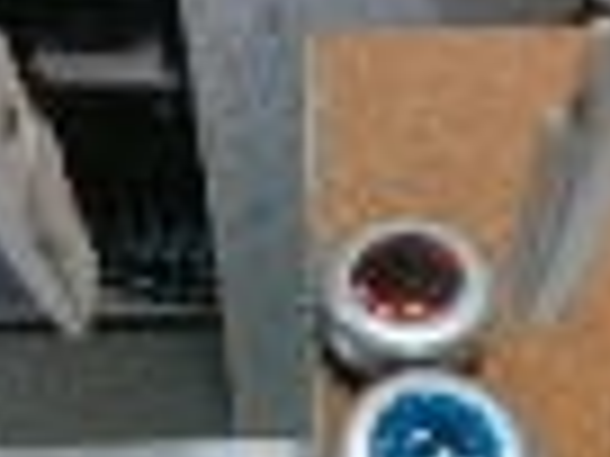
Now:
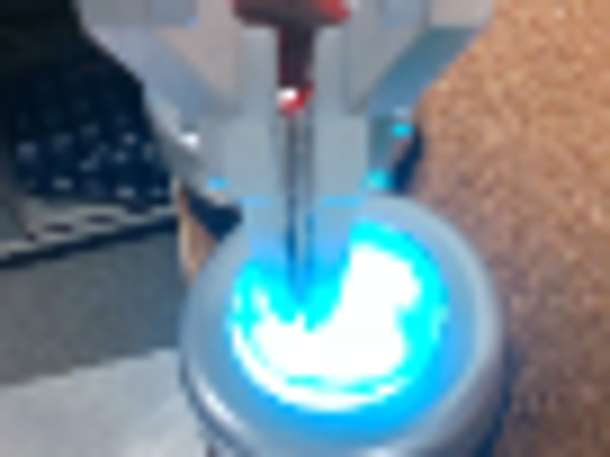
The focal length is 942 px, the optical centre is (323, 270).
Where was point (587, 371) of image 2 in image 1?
out of view
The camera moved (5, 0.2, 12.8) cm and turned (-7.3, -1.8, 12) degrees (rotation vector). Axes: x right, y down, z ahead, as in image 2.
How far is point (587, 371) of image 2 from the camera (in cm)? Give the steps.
In image 1: out of view, so can't triangulate
Estimated depth ≈ 21.3 cm
